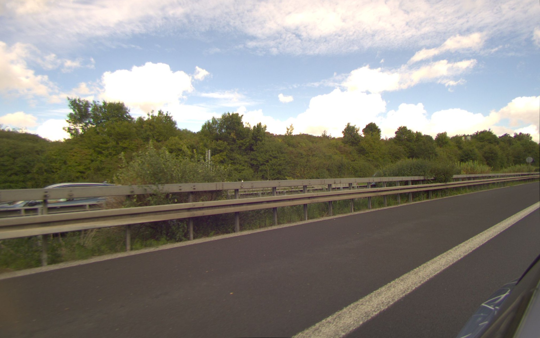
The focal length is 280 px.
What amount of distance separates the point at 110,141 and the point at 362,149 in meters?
50.7

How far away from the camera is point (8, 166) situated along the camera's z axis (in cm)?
3103

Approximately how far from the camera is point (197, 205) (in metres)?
6.16

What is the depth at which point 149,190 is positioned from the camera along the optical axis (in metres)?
5.73

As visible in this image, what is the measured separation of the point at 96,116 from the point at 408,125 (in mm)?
72855

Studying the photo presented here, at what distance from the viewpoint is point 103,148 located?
125 ft

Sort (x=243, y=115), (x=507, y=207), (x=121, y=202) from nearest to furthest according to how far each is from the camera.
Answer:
(x=121, y=202) → (x=507, y=207) → (x=243, y=115)

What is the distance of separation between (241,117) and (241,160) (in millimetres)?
7399

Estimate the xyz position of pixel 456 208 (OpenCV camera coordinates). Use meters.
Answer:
(6.97, 1.51, 10.26)

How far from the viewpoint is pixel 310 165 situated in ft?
171

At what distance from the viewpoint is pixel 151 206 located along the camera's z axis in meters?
5.54

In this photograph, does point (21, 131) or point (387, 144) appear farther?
point (387, 144)

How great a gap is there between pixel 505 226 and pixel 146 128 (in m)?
43.4

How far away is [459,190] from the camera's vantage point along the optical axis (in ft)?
60.8

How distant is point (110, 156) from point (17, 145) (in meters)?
9.88

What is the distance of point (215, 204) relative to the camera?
646 centimetres

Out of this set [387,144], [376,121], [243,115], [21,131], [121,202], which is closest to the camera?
[121,202]

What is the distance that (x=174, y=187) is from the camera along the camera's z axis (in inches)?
240

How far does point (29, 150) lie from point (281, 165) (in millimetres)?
34536

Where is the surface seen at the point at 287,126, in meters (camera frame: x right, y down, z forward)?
(4.36, -7.76, 56.63)

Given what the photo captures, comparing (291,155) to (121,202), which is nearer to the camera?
(121,202)

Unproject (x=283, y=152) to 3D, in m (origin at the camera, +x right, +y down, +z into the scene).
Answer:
(2.91, -2.12, 47.74)

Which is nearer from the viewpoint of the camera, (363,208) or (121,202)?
(121,202)
